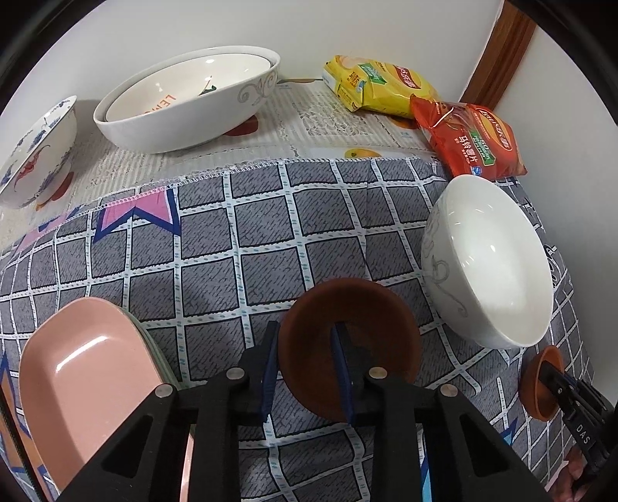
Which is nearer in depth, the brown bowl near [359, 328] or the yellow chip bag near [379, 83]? the brown bowl
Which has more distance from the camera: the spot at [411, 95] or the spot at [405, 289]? the spot at [411, 95]
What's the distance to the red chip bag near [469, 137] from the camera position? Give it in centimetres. approx. 16.7 cm
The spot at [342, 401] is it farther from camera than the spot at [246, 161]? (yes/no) no
